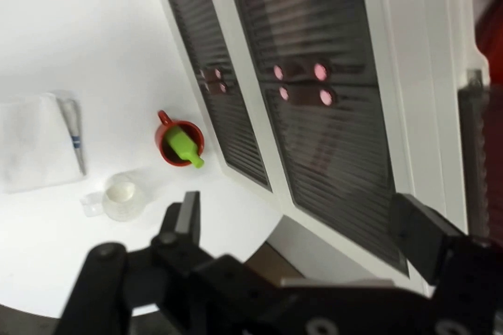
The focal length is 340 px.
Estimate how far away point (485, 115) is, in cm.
22.7
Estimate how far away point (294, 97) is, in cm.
38.7
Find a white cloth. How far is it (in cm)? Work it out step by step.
Location: (38, 157)
Edge pixels: (26, 97), (44, 186)
Size in the image = √((44 − 26)² + (186 − 97)²) = 91 px
True size ≈ 17.9 cm
Distance = focal length × true size ÷ size in the image = 340 × 17.9 ÷ 91 = 66.9 cm
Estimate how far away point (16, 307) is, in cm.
74.6
